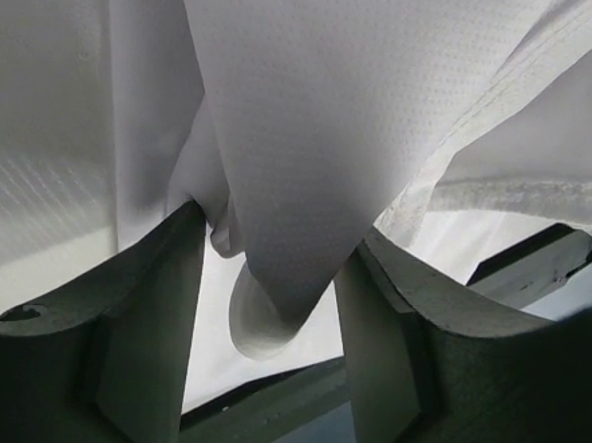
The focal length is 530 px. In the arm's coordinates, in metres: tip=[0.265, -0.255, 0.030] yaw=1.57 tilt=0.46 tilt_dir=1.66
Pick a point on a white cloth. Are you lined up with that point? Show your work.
White cloth: at (364, 16)
Spot straight below the gripper: (242, 175)
Offset right in the image ≈ 0.010 m
Offset up in the image ≈ 0.074 m
Image right, in the arm's axes = (cos(yaw), sin(yaw)) = (cos(1.57), sin(1.57)) = (0.001, 1.000)
Image up, in the arm's axes = (-sin(yaw), cos(yaw)) = (-1.000, 0.001)
Move = offset right × image right + offset up × image up = 0.010 × (0.001, 1.000) + 0.074 × (-1.000, 0.001) = (-0.074, 0.010) m
Goal = tip + move = (0.265, -0.255) + (-0.074, 0.010) = (0.191, -0.245) m
Distance to move = √((-0.074)² + 0.010²) = 0.075 m
Lined up (within 0.02 m)? 0.075 ≥ 0.02, so no
